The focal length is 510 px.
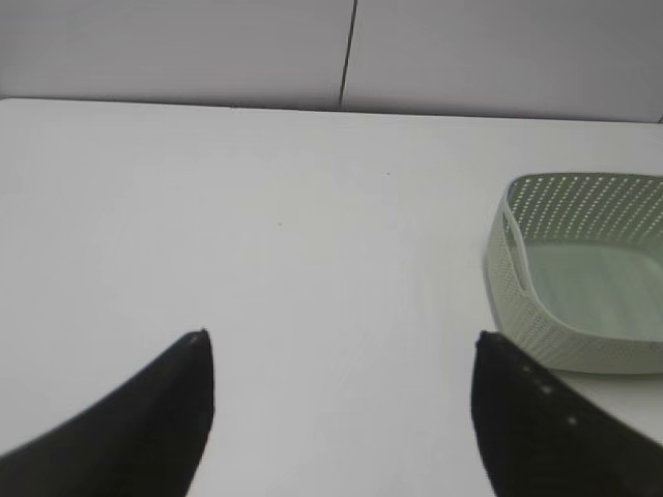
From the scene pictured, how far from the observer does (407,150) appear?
1.913ft

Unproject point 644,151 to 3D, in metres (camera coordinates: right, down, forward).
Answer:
(0.381, -0.097, 0.625)

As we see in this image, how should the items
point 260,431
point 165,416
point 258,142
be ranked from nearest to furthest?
point 165,416
point 260,431
point 258,142

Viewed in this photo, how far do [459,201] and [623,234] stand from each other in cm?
16.1

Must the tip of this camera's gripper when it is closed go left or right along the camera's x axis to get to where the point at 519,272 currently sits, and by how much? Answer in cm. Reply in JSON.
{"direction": "right", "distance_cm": 14.8}

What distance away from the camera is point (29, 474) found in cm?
6.5

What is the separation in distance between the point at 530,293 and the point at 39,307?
15.42 inches

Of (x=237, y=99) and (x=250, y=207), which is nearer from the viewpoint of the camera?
(x=250, y=207)

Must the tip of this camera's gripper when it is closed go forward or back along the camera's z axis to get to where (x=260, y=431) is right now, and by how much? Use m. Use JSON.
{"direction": "forward", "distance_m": 0.262}

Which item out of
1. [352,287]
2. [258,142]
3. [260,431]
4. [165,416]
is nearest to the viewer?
[165,416]

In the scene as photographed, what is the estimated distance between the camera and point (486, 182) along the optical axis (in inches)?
22.14

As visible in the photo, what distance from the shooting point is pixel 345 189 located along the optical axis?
537 mm

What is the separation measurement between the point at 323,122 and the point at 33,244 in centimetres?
32.4

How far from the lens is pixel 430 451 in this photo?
38.5cm

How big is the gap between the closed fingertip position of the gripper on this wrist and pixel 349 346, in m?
0.317

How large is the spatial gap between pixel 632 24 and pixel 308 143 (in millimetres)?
389

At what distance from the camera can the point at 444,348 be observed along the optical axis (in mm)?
438

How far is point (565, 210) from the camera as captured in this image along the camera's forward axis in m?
0.491

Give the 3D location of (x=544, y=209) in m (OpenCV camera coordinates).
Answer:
(0.202, -0.021, 0.487)

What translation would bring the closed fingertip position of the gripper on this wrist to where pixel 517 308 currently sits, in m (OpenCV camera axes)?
(0.145, 0.029, 0.285)

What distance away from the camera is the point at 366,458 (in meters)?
0.378

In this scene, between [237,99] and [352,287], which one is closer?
[352,287]

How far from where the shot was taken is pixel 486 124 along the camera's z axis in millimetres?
623

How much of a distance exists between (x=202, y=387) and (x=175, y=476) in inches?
0.72

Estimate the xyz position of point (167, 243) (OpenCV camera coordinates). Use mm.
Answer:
(-153, 11, 475)

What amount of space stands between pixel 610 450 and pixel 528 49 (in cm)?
60.5

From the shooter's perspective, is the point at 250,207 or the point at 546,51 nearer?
the point at 250,207
